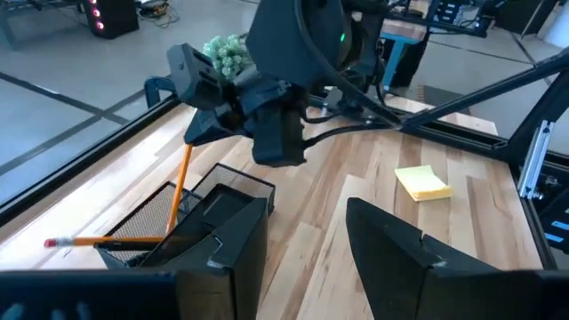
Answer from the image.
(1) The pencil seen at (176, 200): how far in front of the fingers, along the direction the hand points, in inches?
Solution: 8.0 in
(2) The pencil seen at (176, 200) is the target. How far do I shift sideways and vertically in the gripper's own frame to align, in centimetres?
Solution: left: 13.9 cm, then down: 10.1 cm
